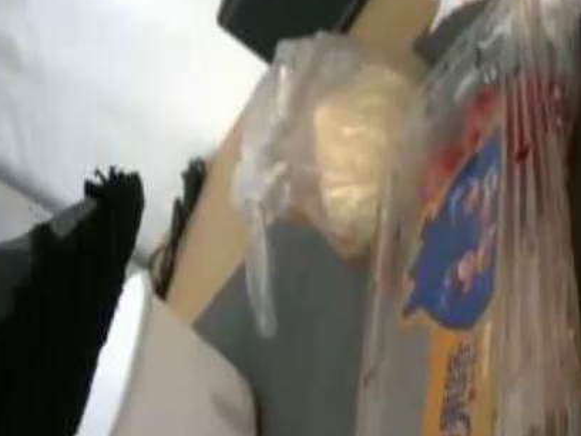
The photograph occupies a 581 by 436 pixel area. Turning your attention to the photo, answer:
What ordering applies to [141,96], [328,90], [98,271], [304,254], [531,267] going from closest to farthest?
[98,271] < [531,267] < [328,90] < [304,254] < [141,96]

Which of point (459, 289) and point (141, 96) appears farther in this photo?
point (141, 96)

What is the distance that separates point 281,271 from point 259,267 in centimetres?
6.2

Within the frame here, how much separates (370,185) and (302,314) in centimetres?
10.8

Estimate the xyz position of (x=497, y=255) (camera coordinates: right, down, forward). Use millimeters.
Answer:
(71, 10, 231)

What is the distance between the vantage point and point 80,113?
3.196 ft

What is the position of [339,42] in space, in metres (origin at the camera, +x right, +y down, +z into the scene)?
(0.028, -0.073, 0.381)

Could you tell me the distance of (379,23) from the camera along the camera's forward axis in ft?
1.754

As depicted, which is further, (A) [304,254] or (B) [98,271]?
(A) [304,254]

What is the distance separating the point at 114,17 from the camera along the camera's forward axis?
861 mm

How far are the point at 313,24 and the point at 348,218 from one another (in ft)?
0.849

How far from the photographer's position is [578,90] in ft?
0.845

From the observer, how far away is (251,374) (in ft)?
1.607

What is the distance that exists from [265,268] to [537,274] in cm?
24.2

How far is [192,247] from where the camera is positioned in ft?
2.764

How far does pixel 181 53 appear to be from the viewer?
870mm

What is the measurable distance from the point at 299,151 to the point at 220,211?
42.0cm

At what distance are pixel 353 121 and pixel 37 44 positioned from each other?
2.197ft

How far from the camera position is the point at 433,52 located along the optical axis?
0.399m

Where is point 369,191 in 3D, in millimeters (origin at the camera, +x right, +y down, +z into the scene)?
(42, -10, 358)

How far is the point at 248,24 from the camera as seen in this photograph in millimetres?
607

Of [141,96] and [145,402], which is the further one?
[141,96]

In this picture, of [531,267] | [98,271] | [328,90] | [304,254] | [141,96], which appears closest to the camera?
[98,271]
